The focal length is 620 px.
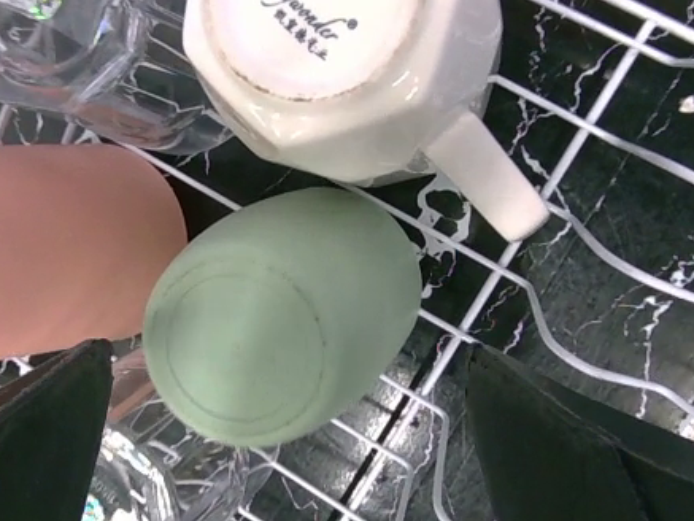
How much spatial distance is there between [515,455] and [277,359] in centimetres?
5.7

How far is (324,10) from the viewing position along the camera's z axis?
13.0cm

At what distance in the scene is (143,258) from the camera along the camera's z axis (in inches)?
9.11

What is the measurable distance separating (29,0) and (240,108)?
0.08 m

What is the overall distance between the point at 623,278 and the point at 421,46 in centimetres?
16.9

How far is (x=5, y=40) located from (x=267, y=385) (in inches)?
4.86

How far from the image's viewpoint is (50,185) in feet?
0.63

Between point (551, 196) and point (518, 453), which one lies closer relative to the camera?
point (518, 453)

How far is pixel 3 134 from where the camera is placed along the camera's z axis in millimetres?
291

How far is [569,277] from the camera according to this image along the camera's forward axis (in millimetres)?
261

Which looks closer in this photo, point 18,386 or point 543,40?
point 18,386

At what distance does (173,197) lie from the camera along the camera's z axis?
0.26 meters

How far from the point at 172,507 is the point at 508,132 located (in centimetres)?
18.9

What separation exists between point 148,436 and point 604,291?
0.607 ft

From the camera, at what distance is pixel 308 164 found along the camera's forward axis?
0.15m

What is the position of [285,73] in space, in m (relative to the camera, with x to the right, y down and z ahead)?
(-0.013, -0.039, 0.132)

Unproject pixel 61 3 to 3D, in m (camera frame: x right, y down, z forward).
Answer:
(-0.079, -0.071, 0.167)

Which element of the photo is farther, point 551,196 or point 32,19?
point 551,196

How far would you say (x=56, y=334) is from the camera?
197 mm

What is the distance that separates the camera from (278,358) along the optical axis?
0.477 ft

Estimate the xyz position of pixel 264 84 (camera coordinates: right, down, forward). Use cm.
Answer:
(-1.8, -3.7, 13.3)

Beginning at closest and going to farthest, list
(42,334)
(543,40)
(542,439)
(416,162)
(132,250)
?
(542,439) < (416,162) < (42,334) < (132,250) < (543,40)

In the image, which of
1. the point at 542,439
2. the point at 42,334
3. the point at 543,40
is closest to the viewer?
the point at 542,439
